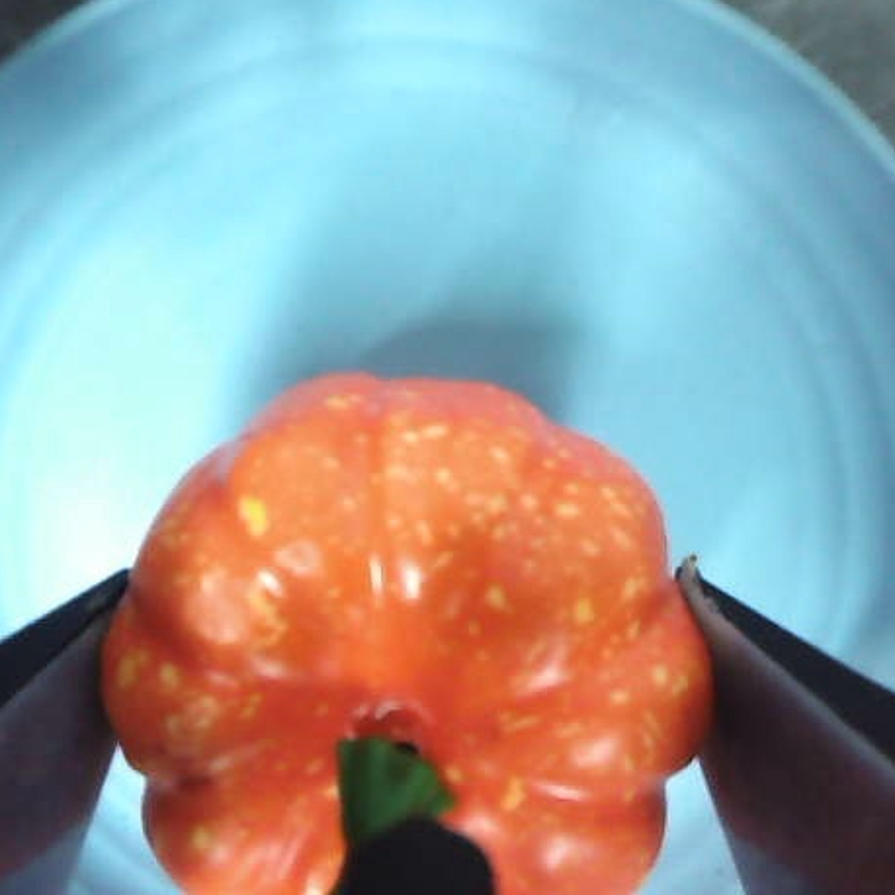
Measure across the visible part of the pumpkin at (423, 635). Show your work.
Actual size ≈ 7.1 cm
Endpoints: (110, 635), (696, 635)
Size in pixels = 696 − 110 = 586 px
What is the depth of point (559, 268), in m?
0.16
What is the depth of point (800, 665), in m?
0.10
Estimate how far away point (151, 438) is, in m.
0.17
